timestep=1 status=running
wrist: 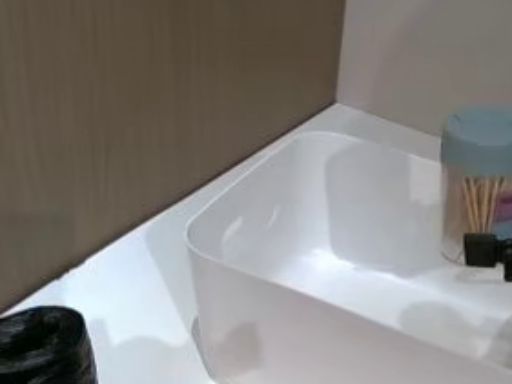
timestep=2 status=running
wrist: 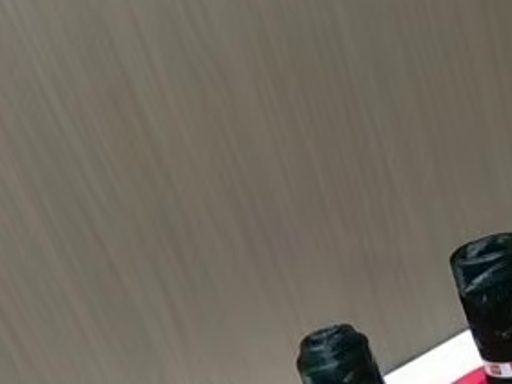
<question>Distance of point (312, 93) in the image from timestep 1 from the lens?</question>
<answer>Roughly 84.0 cm.</answer>
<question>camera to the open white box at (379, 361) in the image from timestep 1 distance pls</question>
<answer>Roughly 40.2 cm.</answer>
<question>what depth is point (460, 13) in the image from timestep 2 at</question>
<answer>Roughly 60.2 cm.</answer>
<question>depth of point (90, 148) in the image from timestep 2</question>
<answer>Roughly 53.2 cm.</answer>
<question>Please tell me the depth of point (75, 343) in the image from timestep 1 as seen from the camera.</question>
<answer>Roughly 31.0 cm.</answer>
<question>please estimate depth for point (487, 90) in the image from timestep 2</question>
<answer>Roughly 62.1 cm.</answer>
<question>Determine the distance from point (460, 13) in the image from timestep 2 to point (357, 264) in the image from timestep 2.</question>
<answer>Roughly 23.2 cm.</answer>
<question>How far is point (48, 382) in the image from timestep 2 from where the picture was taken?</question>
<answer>Roughly 54.6 cm.</answer>
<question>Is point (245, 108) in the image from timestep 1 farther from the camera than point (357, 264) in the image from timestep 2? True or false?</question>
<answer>True.</answer>
